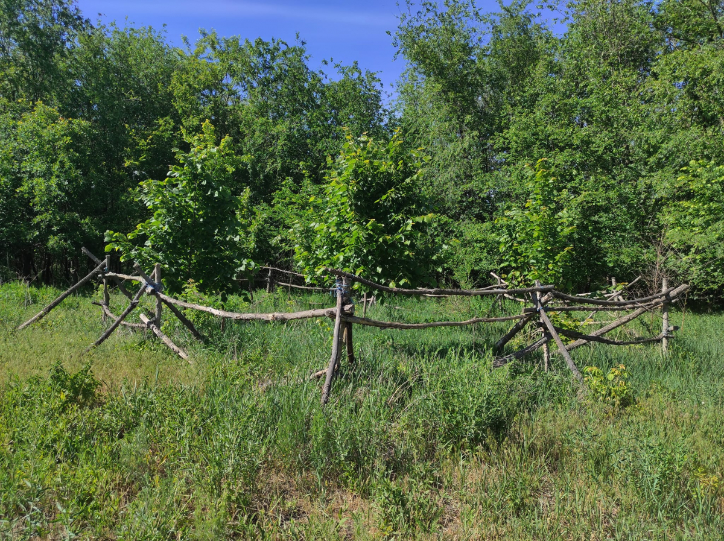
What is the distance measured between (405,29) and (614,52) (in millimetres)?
8418

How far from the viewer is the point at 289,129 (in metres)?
19.4

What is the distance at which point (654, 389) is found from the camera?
5.00 metres

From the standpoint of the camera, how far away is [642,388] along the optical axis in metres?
5.07

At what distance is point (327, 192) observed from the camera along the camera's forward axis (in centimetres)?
691

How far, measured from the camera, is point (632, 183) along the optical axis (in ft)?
46.7

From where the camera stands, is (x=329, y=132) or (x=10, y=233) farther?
(x=329, y=132)

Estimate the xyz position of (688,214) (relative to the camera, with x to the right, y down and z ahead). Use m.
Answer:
(9.46, -1.63, 12.43)

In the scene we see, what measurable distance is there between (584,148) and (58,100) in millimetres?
20982

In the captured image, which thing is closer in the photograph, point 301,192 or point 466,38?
point 301,192

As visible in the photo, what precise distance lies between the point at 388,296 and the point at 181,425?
8.49 metres

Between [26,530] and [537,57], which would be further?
[537,57]

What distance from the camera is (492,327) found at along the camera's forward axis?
27.6ft

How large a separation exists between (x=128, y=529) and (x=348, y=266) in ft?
14.3

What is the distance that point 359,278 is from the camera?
13.7 feet

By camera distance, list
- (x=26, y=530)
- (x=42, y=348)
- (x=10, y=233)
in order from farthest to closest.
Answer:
(x=10, y=233) → (x=42, y=348) → (x=26, y=530)

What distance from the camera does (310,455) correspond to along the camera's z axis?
3250 millimetres

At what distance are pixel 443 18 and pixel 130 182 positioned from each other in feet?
49.1

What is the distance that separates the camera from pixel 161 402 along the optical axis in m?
3.70

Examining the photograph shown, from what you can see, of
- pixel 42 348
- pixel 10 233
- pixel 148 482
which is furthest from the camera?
pixel 10 233

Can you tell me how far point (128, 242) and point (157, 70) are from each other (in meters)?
17.3

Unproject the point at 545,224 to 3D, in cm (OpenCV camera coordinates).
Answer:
(349, -87, 813)

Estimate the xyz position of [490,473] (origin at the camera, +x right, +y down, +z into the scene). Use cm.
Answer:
(97, 153, 322)
